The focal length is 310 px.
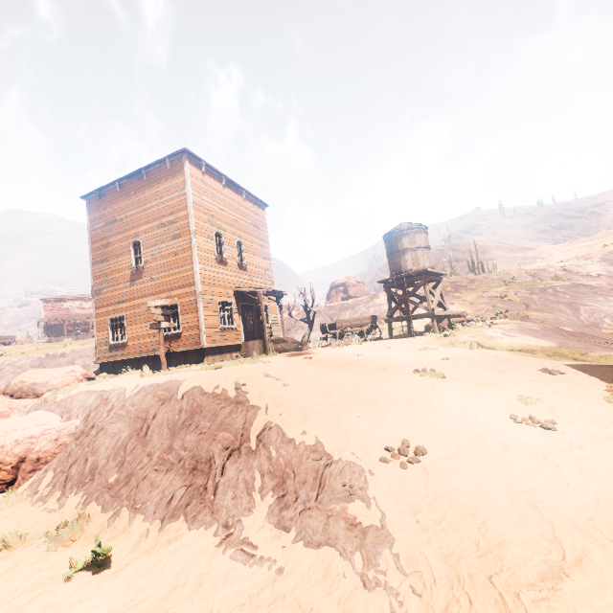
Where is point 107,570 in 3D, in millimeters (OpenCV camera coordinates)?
(-2948, 3915, 4547)

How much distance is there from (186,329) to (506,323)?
18186mm

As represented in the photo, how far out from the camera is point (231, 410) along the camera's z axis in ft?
22.9

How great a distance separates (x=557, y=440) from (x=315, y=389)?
16.2ft

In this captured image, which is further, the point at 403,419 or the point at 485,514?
the point at 403,419

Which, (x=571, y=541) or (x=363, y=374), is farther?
(x=363, y=374)

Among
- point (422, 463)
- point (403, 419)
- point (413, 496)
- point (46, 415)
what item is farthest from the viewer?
point (46, 415)

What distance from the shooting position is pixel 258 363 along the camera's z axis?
35.1 feet

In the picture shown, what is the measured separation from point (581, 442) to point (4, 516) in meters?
11.9

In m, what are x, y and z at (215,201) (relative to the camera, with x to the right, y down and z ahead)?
(-5.28, -6.06, 17.70)

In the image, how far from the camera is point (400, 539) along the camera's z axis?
3.65 m

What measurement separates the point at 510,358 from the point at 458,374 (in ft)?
11.3

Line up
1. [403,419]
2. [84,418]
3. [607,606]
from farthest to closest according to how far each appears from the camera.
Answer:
[84,418] → [403,419] → [607,606]

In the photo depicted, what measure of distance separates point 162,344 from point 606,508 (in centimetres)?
1399

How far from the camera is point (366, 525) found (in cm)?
399

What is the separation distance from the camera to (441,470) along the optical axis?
4656 millimetres

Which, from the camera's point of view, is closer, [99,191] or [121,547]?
[121,547]

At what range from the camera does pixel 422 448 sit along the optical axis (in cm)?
509

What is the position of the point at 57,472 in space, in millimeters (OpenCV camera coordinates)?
(-6332, 4234, 7809)

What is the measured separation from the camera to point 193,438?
21.8 feet

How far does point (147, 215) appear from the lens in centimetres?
1689

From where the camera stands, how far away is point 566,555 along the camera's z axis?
125 inches

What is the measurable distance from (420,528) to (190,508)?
3.84 meters
